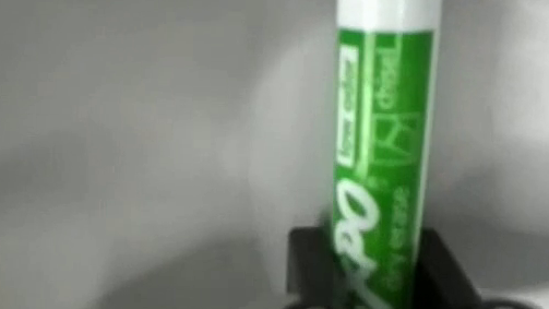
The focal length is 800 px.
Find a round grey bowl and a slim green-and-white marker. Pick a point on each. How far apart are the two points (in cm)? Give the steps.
Round grey bowl: at (124, 84), depth ≈ 13.6 cm
Slim green-and-white marker: at (389, 117), depth ≈ 14.0 cm
Gap in the image plane ≈ 4.6 cm
Depth gap = 14.0 - 13.6 = 0.4 cm
Total distance = √(gap in the image plane² + depth gap²) = √(4.6² + 0.4²) = 4.6 cm
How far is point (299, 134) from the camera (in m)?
0.168
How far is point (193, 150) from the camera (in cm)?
15.9
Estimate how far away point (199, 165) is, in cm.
16.2
